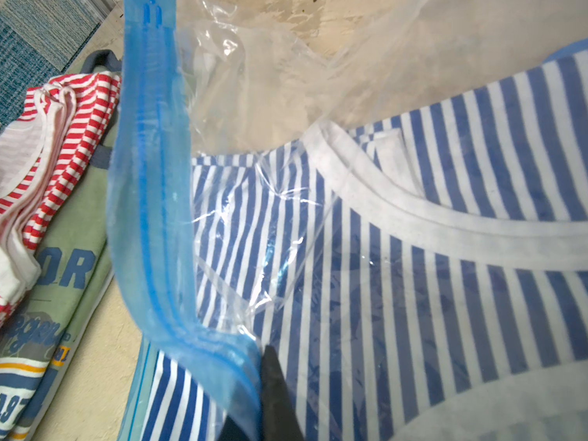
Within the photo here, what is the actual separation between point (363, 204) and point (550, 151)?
7.4 cm

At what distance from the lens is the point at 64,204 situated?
208 mm

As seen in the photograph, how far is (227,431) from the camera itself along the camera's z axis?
6.0 centimetres

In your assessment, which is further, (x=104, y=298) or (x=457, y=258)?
(x=104, y=298)

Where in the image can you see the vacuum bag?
[148,186]

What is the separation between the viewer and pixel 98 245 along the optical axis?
18.8 cm

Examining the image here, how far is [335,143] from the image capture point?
15.5 centimetres

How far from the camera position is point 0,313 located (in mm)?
157

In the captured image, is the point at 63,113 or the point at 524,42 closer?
the point at 524,42

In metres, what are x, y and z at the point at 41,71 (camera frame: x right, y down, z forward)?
(-0.494, -0.271, 0.444)

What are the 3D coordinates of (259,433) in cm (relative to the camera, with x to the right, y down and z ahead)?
(-0.9, 4.6, 6.1)

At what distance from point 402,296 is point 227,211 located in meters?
0.104

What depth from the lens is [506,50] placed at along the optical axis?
16.6 centimetres

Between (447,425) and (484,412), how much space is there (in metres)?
0.014

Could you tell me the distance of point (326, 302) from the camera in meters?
0.138

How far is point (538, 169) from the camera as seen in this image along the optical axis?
12.3cm

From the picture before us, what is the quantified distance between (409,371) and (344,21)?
0.825 ft

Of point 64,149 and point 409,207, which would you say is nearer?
point 409,207
